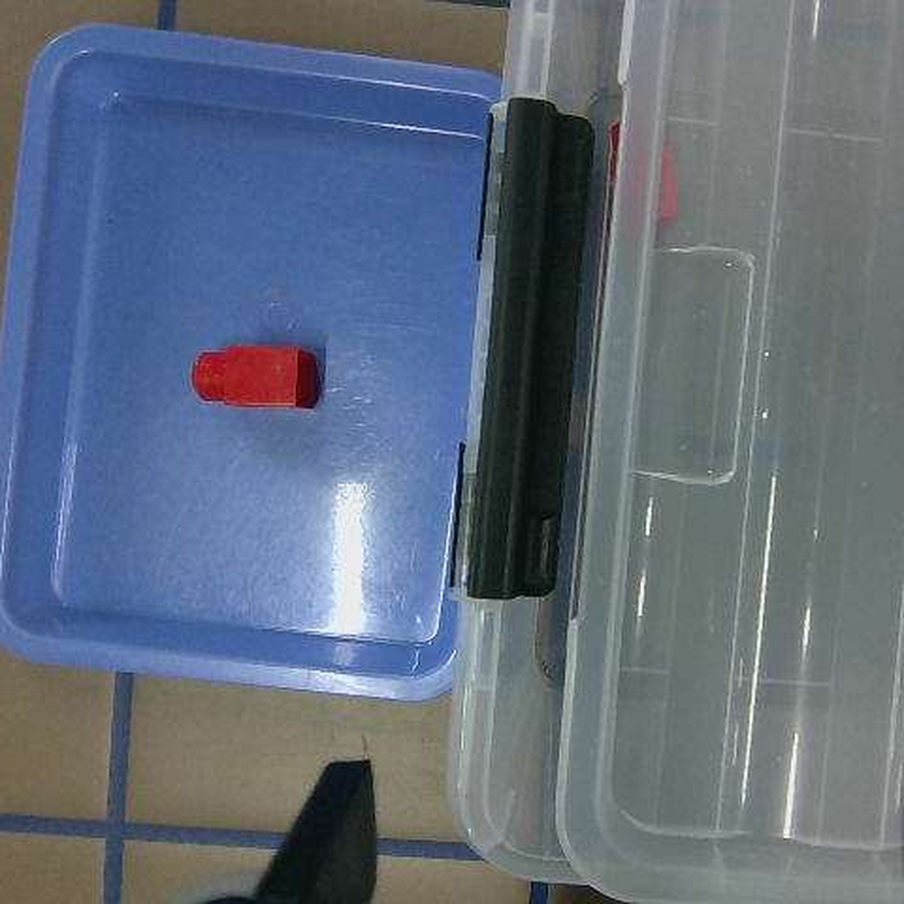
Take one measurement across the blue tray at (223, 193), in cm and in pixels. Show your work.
Actual span ≈ 33.5 cm
Opposite edges: (209, 676), (273, 47)
Apparent span = sqrt((273 - 209)^2 + (676 - 47)^2) = 632 px
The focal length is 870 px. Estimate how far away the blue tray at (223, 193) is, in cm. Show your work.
Distance = focal length * actual span / apparent span = 870 * 33.5 / 632 = 46.1 cm
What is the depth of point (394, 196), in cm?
48.1
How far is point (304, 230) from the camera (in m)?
0.48
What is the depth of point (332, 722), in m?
0.48
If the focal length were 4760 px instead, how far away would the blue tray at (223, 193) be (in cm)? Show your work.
Distance = focal length * actual span / apparent span = 4760 * 33.5 / 632 = 252.3 cm
